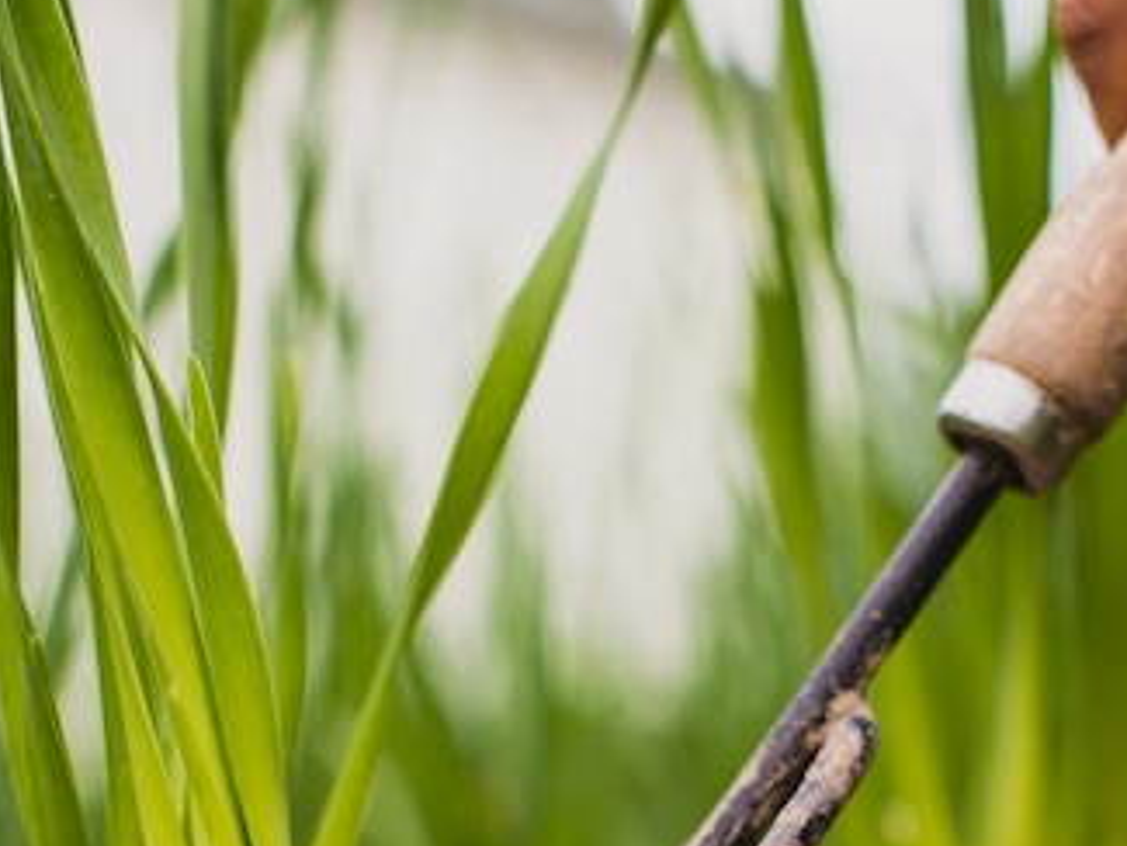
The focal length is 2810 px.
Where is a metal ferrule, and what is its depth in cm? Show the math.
Pixel: (1010, 424)
Edges: (951, 383), (1073, 459)
Size in the image = √((1073 - 951)² + (459 - 383)²) = 144 px
True size ≈ 2.4 cm
Depth = focal length · true size / size in the image = 2810 · 2.4 / 144 = 46.8 cm
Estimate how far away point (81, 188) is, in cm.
45.0
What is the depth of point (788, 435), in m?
0.630
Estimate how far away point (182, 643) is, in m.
0.457
